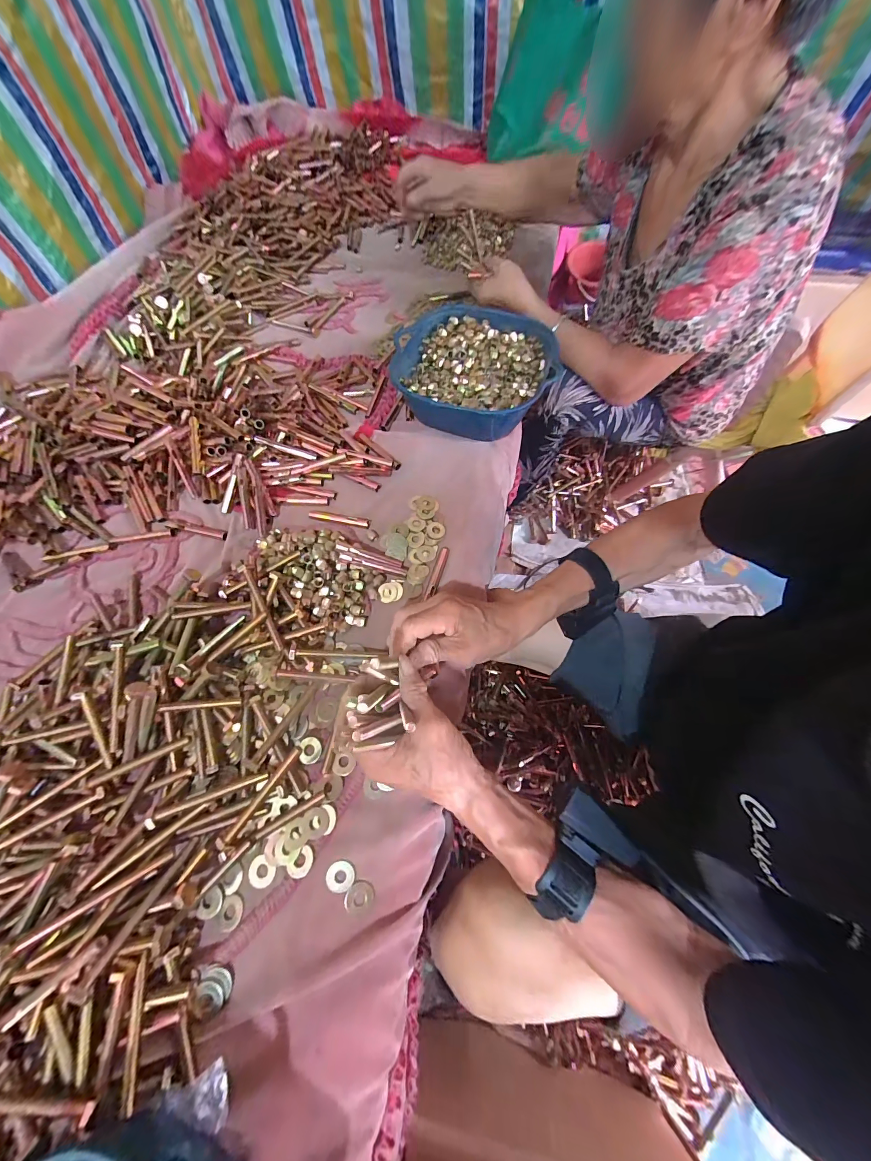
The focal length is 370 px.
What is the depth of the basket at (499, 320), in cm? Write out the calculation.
Opposite edges: (387, 369), (561, 369)
Real size ≈ 26.8 cm
Size in the image = 561 − 387 = 174 px
Distance = focal length × real size ÷ size in the image = 370 × 26.8 ÷ 174 = 57.0 cm
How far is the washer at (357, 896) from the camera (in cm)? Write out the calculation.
Opposite edges: (358, 879), (358, 912)
Real size ≈ 2.9 cm
Size in the image = 912 − 879 = 33 px
Distance = focal length × real size ÷ size in the image = 370 × 2.9 ÷ 33 = 32.5 cm
